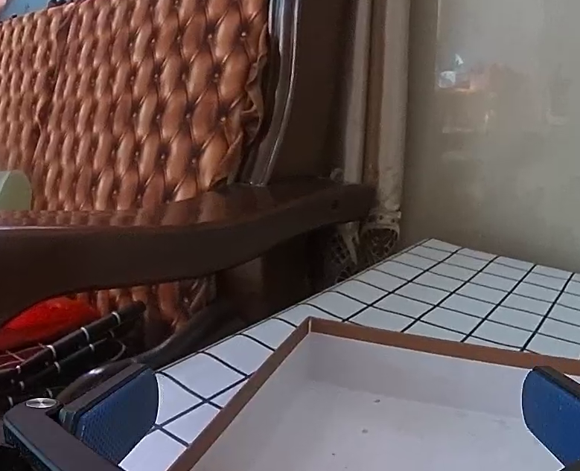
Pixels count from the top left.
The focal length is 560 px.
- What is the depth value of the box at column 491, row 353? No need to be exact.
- It's roughly 31 centimetres from the lens.
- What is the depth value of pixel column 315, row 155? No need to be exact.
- It's roughly 67 centimetres from the lens.
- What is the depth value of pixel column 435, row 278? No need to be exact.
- It's roughly 55 centimetres from the lens.
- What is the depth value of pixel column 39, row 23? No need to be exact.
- It's roughly 95 centimetres from the lens.
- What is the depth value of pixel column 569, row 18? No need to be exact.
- It's roughly 56 centimetres from the lens.
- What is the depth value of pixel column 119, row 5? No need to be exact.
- It's roughly 78 centimetres from the lens.
